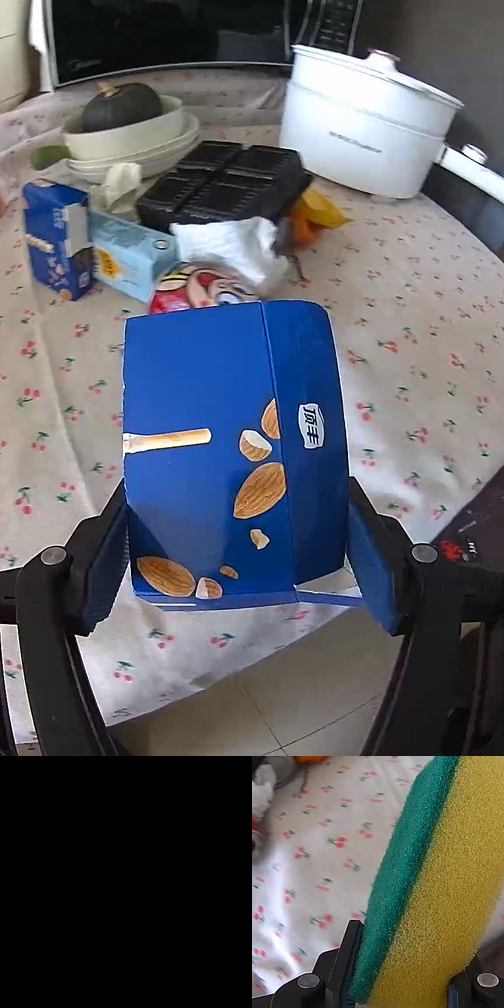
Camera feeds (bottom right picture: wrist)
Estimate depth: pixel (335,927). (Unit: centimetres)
Close to 20.6 cm.

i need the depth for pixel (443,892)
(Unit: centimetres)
Somewhere near 8.1 cm.

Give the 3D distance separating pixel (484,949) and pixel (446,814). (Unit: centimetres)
Somewhere around 14.7 cm.

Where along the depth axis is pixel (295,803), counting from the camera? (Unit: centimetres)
Pixel (295,803) sits about 28.0 cm away.

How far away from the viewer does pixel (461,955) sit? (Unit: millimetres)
I'd say 83 mm.

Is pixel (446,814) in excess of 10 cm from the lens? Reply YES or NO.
NO

